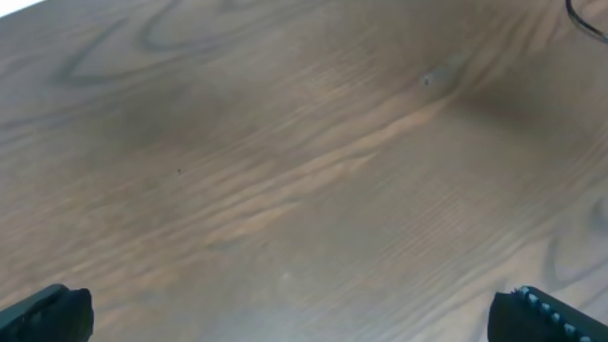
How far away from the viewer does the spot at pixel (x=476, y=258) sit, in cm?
45.8

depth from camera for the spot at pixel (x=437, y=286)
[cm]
44.2

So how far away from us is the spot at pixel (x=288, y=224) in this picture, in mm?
439

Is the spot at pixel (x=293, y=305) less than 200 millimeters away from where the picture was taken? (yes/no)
no

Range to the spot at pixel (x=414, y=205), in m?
0.466

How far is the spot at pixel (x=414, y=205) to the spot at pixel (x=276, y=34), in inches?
9.9

